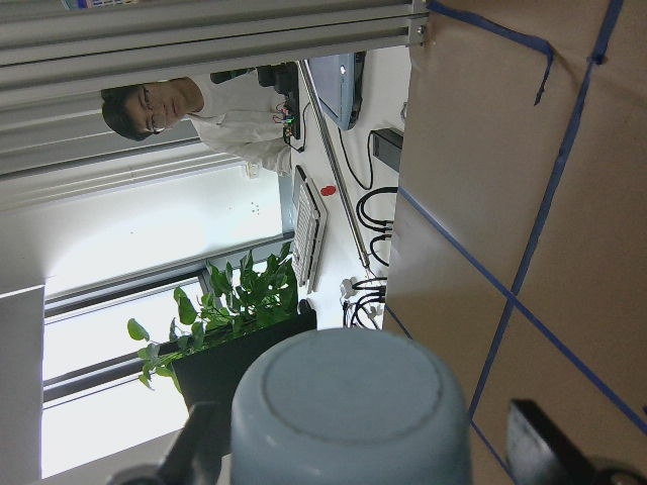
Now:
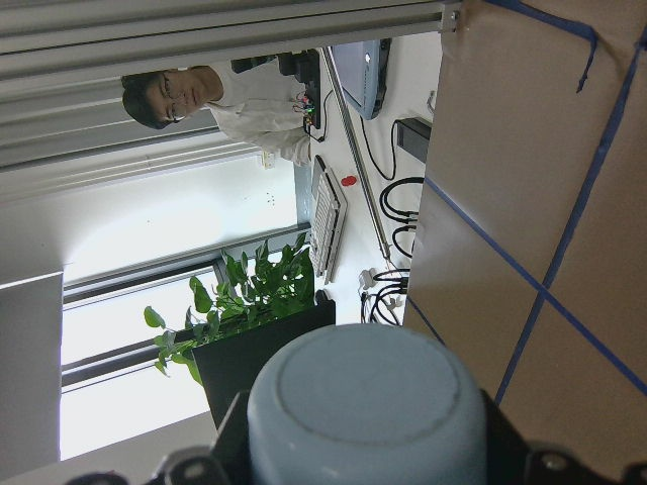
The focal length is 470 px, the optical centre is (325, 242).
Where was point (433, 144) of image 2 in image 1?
[405, 155]
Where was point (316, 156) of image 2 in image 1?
[297, 166]
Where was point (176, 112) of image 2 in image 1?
[156, 124]
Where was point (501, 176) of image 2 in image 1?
[469, 185]
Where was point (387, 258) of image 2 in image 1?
[366, 267]
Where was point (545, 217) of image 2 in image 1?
[511, 226]
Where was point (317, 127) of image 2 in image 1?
[297, 138]
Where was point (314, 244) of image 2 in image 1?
[296, 253]
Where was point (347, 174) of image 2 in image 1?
[326, 184]
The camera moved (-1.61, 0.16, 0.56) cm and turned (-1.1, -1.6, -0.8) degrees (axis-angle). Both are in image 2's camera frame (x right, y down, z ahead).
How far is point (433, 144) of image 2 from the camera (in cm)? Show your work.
In image 1: (405, 155)
Lens distortion: small
With the camera's turn undone = (405, 155) rotated by (1.1, 1.6, 0.8) degrees = (420, 146)
Shift in x = 420 - 433 = -13 px
Pixels from centre = 420 - 325 = 95 px
Depth = (focal length * move right - pixels from centre * move ahead) / shift = (470 * (-1.61) - 95 * 0.56) / (-13) = (-756.7 - 53.2) / (-13) = -809.9 / (-13) = 62.3 cm
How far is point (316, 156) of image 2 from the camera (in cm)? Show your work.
In image 1: (297, 166)
Lens distortion: small
With the camera's turn undone = (297, 166) rotated by (1.1, 1.6, 0.8) degrees = (311, 157)
Shift in x = 311 - 316 = -5 px, too small to triangulate
Depth: about 132.0 cm
